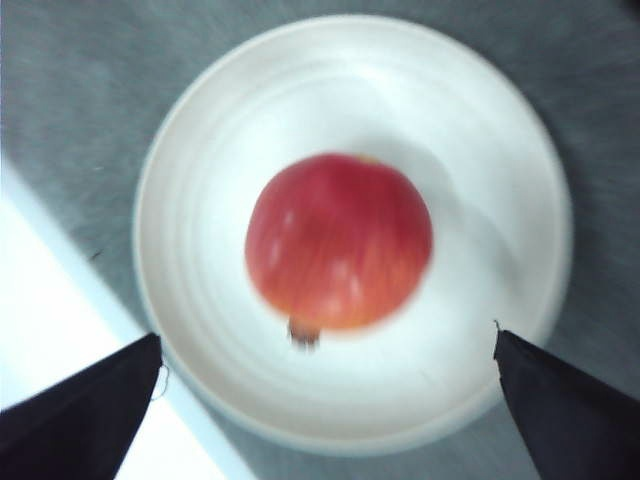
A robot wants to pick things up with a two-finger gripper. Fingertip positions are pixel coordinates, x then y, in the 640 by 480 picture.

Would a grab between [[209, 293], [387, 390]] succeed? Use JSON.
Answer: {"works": false, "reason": "slips"}

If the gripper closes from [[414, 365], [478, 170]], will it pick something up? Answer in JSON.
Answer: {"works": false, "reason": "slips"}

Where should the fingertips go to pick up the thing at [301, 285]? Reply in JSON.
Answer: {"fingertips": [[300, 144], [383, 339]]}

